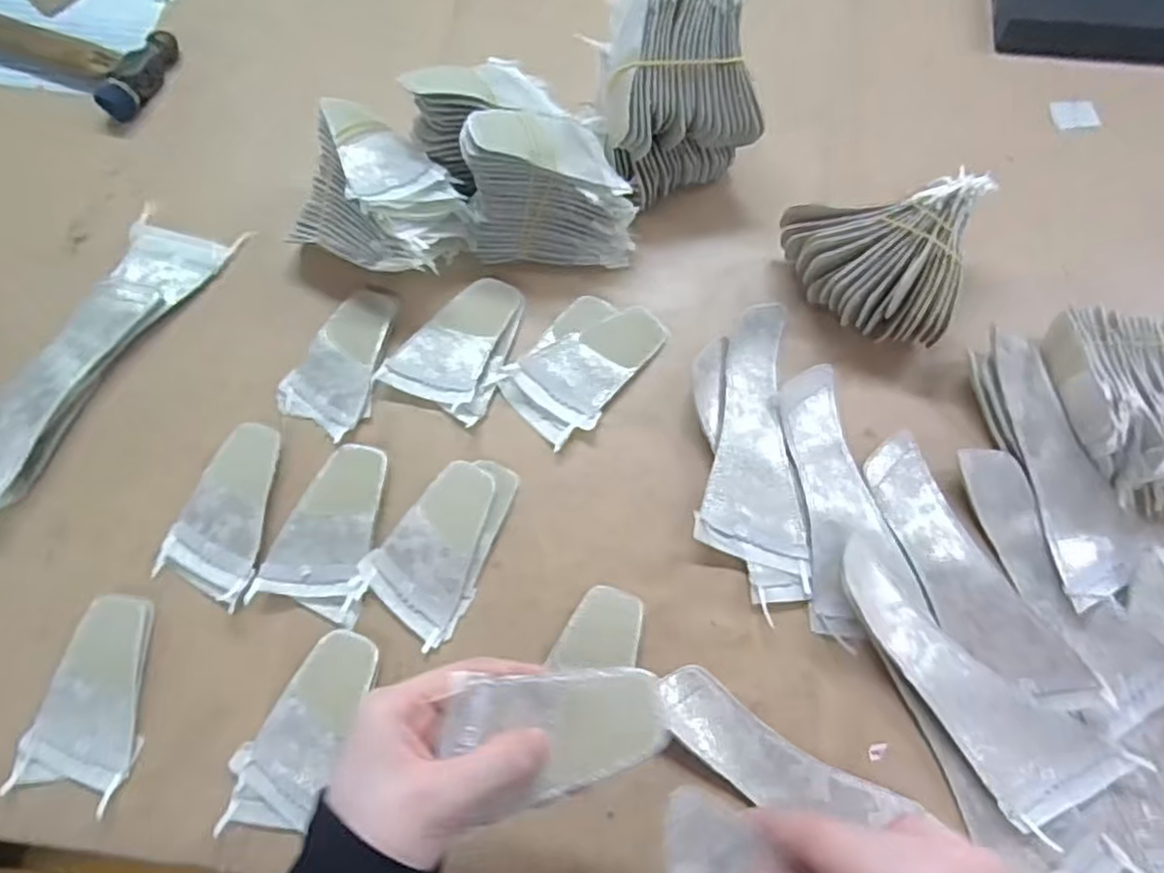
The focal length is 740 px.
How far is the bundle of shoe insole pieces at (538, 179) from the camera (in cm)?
47.1
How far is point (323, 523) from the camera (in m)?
0.43
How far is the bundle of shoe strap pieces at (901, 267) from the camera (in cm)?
46.0
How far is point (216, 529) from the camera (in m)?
0.44
